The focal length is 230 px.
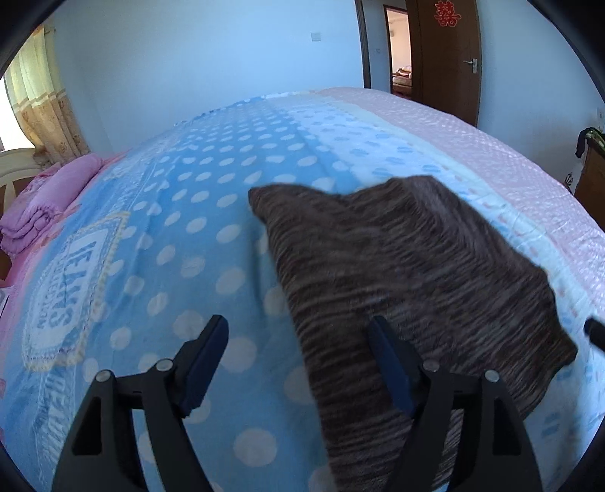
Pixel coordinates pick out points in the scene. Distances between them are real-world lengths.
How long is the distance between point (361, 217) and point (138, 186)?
1.581 feet

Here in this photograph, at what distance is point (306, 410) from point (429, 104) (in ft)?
9.222

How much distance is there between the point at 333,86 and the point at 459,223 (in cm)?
215.6

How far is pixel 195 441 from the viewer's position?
115 millimetres

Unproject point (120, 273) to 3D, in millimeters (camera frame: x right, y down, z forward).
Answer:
(-230, 21, 239)

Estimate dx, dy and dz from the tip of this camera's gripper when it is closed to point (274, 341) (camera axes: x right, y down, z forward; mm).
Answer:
(-15, 29, 35)

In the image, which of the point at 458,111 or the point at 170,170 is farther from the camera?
the point at 458,111

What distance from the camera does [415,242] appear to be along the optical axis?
6.87 inches

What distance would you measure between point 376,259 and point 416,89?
9.411 feet

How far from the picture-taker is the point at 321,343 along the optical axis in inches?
4.47

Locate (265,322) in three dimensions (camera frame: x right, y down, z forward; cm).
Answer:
(-2.4, 5.1, 17.8)

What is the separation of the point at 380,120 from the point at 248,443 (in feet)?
2.105

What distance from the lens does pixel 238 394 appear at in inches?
5.51

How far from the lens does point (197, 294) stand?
0.679 feet

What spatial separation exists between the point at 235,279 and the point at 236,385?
0.099 m

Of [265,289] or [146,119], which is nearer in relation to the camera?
[265,289]

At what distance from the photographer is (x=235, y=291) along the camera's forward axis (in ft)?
0.665

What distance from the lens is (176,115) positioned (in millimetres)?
1509

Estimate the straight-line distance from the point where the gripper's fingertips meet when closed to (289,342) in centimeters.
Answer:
4.4

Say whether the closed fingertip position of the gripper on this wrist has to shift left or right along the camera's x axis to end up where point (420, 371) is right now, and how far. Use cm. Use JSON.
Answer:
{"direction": "right", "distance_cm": 4.5}

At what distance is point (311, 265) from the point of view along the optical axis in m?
0.145

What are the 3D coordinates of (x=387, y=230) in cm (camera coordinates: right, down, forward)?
(7.9, -2.4, 18.7)

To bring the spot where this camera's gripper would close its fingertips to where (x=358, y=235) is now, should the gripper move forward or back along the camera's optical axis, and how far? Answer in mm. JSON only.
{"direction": "forward", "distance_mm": 49}

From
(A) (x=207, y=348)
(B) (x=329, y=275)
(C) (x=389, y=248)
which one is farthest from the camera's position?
(C) (x=389, y=248)

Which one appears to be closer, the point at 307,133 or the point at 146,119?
the point at 307,133

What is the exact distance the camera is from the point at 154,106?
1373 mm

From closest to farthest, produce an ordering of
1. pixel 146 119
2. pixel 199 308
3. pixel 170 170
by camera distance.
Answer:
pixel 199 308 < pixel 170 170 < pixel 146 119
